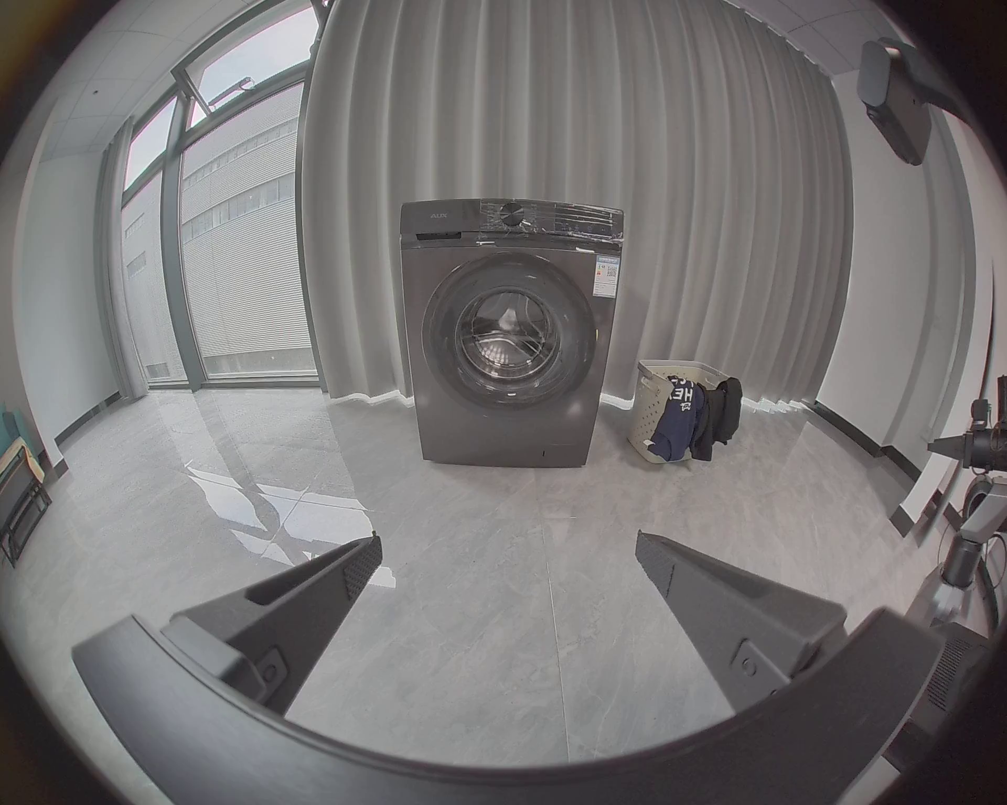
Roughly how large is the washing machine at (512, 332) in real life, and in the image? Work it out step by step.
Physical size ≈ 58.9 cm
Edges: (405, 328), (610, 336)
Size in the image = √((610 − 405)² + (336 − 328)²) = 205 px
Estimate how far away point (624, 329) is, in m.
1.32
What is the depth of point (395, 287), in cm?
116.3
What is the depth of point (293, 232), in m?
1.13
